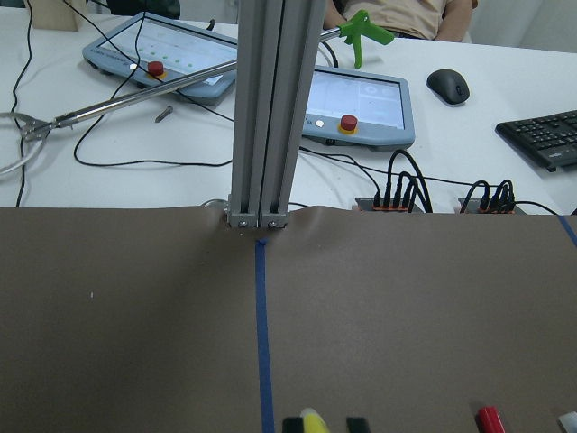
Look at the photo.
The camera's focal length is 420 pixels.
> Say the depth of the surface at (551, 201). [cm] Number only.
73.3
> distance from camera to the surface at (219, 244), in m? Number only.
0.453
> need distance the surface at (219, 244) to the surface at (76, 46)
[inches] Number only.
27.2
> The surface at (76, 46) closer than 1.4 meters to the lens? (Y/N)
Y
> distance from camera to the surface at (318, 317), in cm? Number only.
41.0
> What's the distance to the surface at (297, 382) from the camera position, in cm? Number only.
36.6
